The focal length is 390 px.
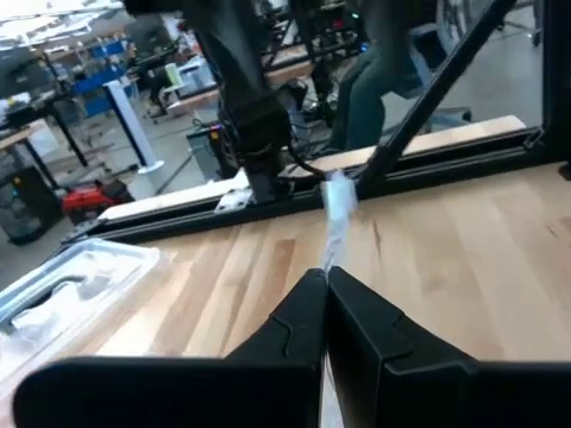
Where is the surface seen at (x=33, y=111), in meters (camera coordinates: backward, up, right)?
(-3.523, 0.939, -2.294)

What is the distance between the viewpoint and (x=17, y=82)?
138.82 inches

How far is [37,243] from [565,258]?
3.732m

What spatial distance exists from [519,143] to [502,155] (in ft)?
0.132

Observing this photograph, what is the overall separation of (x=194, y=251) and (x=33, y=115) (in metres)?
3.839

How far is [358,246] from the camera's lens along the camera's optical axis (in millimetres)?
424

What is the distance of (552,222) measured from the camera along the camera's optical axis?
35.7 centimetres

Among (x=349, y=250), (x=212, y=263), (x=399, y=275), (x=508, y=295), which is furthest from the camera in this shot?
(x=212, y=263)

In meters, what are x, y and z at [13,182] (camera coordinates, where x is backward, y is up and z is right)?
(-3.140, 0.257, -2.211)

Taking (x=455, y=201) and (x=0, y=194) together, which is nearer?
(x=455, y=201)

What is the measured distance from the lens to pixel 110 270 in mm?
530

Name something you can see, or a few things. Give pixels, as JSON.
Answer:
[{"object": "white bandage strip", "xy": [338, 220]}]

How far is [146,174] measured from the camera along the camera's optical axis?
3.686 metres

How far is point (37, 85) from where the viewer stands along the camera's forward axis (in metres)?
3.641

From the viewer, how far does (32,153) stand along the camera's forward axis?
343.5 cm

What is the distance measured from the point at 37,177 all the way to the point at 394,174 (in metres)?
3.663

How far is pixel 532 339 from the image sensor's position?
10.42 inches

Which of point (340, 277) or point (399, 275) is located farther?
point (399, 275)
